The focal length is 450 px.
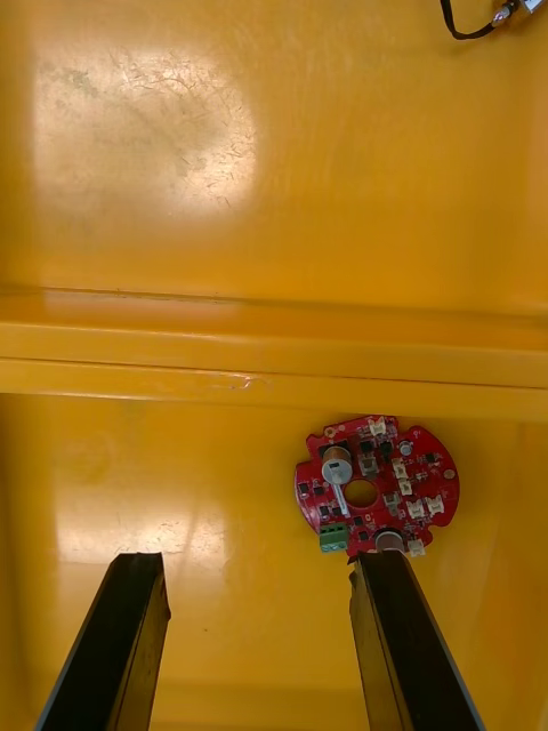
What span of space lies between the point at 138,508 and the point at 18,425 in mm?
85

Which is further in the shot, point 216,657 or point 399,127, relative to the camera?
point 216,657

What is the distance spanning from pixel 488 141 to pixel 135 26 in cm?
17.5

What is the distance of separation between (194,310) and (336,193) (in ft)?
0.299

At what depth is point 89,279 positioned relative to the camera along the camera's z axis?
23.6cm

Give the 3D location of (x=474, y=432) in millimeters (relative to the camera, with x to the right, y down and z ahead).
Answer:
(120, 44, 254)

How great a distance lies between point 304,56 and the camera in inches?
8.17

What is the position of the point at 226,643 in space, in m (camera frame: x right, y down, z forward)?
(-0.024, 0.192, 0.294)

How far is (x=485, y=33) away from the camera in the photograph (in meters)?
0.201

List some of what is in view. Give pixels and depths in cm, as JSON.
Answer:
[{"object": "red circuit board", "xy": [377, 484], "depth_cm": 25.3}]

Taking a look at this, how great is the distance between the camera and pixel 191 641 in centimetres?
29.5

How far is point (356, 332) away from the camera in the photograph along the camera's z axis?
18.9 cm

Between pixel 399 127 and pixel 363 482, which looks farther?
pixel 363 482

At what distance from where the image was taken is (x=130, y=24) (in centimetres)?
20.5

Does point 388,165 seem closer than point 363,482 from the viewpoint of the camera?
Yes

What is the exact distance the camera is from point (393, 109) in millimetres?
212

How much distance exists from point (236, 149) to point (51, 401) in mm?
170

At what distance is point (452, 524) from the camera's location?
269mm
